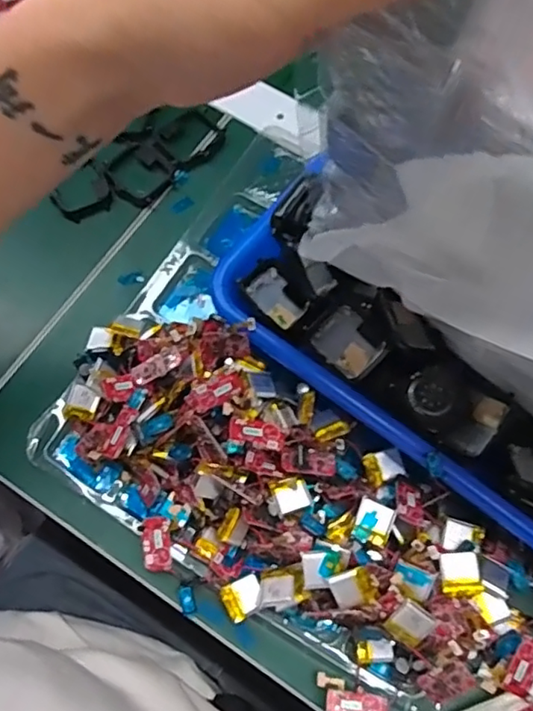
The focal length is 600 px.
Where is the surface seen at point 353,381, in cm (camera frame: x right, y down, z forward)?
(4.9, 1.5, 34.4)

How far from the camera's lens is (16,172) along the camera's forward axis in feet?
0.716

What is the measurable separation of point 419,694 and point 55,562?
0.349m

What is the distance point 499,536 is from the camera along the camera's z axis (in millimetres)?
330

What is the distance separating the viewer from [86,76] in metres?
0.182

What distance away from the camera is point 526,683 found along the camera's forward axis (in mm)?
307

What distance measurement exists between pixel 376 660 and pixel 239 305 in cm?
20.6

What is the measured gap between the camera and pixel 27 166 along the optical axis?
0.216 m

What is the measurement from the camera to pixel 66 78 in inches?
7.14

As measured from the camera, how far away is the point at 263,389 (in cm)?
34.2

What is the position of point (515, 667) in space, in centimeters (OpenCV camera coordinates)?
(12.7, 16.0, 30.9)

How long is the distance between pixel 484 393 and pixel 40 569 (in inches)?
15.69

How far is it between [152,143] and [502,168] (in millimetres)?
304

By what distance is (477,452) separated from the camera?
0.333 m

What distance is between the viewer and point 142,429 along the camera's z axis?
31.3 centimetres

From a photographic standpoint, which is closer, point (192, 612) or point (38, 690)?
point (38, 690)

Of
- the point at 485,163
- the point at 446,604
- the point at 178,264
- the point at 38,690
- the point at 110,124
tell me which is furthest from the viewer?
the point at 178,264

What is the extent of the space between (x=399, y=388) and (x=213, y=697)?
260 mm

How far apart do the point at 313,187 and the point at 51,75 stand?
199 millimetres

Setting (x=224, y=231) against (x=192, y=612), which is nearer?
(x=192, y=612)

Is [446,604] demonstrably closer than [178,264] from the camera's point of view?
Yes

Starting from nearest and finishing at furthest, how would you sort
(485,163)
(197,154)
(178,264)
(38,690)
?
(485,163) → (38,690) → (178,264) → (197,154)

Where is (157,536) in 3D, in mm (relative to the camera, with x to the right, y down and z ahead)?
(-59, 97, 315)
